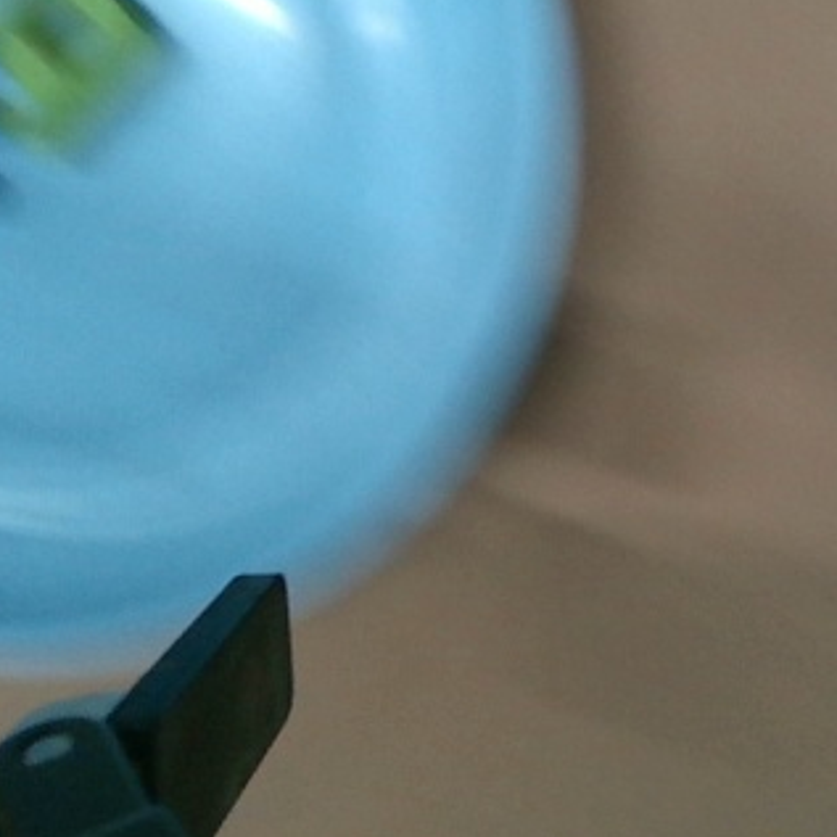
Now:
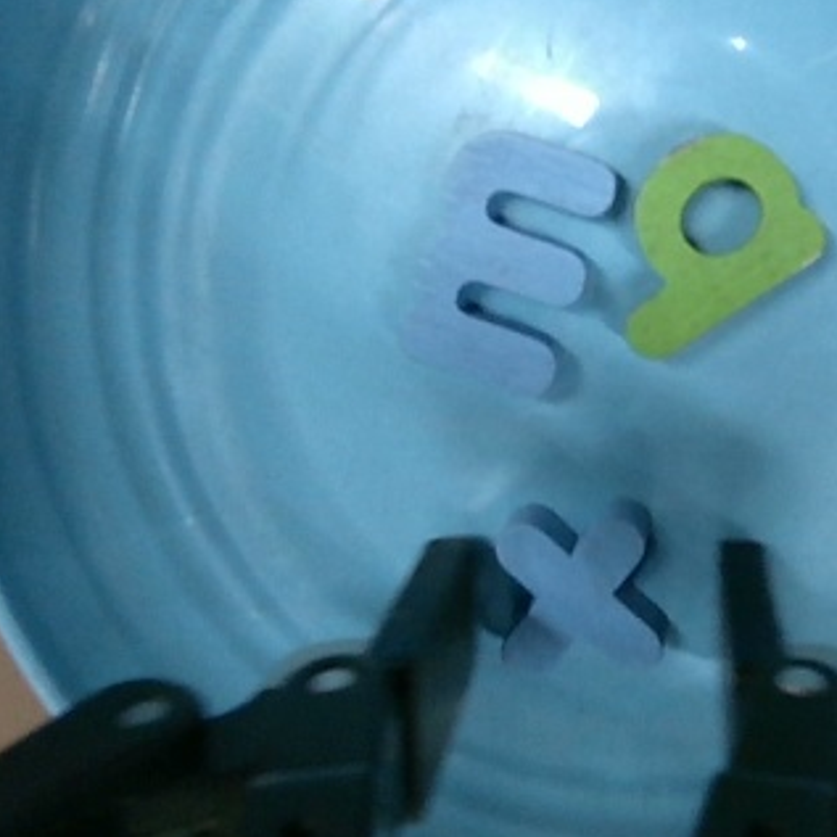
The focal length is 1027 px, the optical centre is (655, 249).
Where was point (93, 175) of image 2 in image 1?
out of view
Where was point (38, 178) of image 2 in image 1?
out of view
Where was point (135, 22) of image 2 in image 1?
out of view
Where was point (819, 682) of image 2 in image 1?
on the gripper
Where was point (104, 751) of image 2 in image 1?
on the gripper
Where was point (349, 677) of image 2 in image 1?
on the gripper
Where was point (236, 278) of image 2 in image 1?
out of view
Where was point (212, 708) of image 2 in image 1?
on the gripper
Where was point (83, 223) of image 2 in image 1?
out of view
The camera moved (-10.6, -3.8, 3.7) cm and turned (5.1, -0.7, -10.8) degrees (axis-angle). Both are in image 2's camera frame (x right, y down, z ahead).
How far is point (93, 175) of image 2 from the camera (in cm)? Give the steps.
Same point in image 1: out of view, so can't triangulate
Depth ≈ 15.1 cm
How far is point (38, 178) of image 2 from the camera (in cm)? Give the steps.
Same point in image 1: out of view, so can't triangulate
Depth ≈ 14.7 cm
